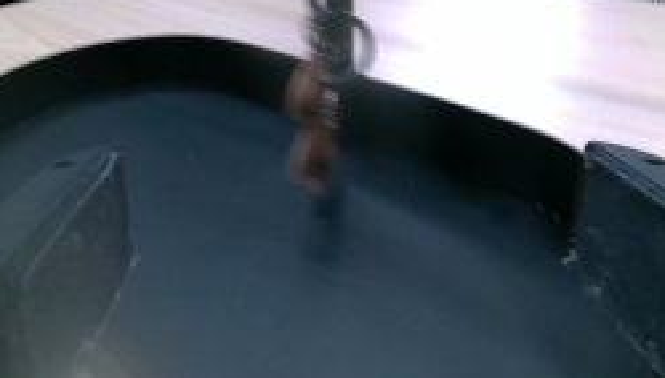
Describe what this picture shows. A blurry view between two dark gripper jaws shows a dark, curved-rimmed tray-like surface on a pale wood-look surface, with a slim dark object with a ring and brown parts upright near the top centre.
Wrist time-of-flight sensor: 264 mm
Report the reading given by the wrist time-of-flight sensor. 264 mm
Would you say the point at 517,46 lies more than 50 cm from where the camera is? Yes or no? no
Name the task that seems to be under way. Possibly handling a small item over a dark tray
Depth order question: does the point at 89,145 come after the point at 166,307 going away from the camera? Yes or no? yes
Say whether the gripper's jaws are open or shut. The gripper's jaws are open, with a wide gap between them.
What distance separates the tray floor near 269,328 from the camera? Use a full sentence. The tray floor near 269,328 has a depth from the camera of 17.5 cm.
